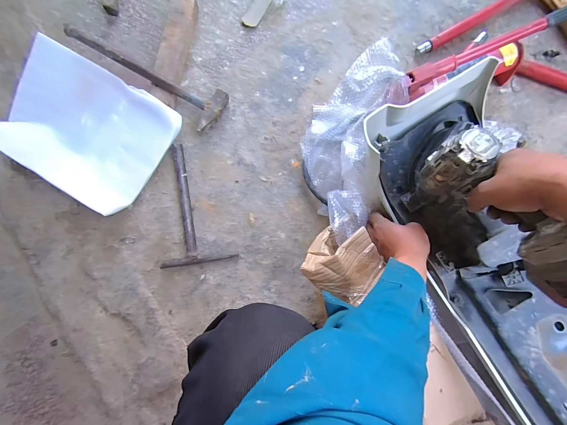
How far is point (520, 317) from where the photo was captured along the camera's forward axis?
0.50 m

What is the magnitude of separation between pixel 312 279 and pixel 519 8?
2.888 ft

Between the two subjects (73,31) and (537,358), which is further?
(73,31)

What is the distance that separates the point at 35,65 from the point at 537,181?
40.83 inches

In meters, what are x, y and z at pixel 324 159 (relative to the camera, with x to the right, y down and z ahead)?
(0.096, -0.127, 0.605)

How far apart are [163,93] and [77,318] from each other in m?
0.61

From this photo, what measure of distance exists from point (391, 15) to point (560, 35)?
1.337 feet

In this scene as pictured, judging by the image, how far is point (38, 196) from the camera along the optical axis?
66.1 centimetres

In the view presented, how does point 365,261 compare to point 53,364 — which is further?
point 53,364

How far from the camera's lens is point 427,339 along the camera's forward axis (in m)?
0.28

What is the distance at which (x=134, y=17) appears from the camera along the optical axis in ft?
2.45

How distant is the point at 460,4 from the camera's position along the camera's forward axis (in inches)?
26.34

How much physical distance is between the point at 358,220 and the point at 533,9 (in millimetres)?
732

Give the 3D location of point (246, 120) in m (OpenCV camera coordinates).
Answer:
(-0.099, -0.243, 0.672)

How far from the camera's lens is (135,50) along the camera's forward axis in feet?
2.42

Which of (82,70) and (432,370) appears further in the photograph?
(82,70)

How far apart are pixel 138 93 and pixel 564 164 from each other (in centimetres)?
79.3

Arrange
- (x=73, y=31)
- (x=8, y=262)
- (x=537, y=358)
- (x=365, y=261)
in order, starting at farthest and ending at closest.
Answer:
(x=8, y=262), (x=73, y=31), (x=537, y=358), (x=365, y=261)

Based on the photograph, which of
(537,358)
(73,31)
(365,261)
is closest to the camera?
(365,261)

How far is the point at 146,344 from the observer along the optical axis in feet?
1.98

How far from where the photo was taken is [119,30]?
74.9cm

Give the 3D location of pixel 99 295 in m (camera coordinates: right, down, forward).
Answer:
(-0.457, 0.206, 0.634)

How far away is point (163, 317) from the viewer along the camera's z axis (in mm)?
620
